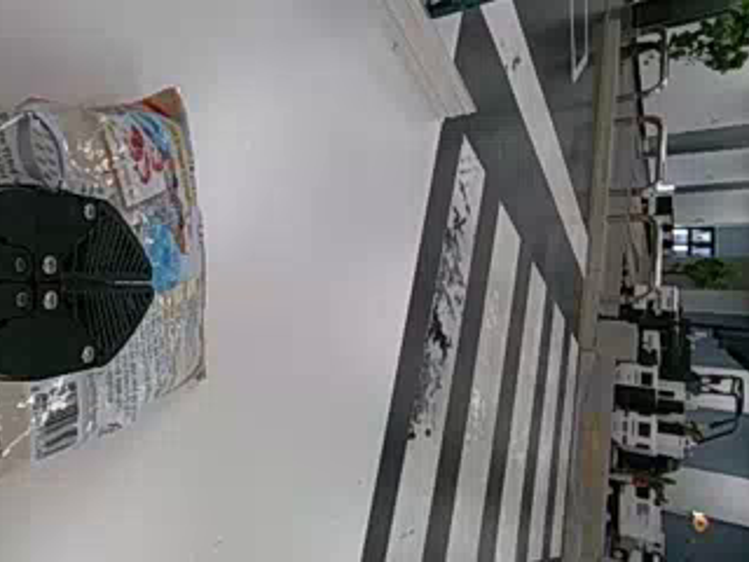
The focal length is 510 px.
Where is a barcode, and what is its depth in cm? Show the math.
Location: (55, 403)
Edges: (39, 421), (78, 419)
Size in the image = √((78 − 39)² + (421 − 419)²) = 39 px
Actual size ≈ 1.5 cm
Distance from the camera = focal length × actual size ÷ size in the image = 510 × 1.5 ÷ 39 = 19.6 cm
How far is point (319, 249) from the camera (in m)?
0.446
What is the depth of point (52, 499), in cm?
25.9
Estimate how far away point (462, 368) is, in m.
2.816
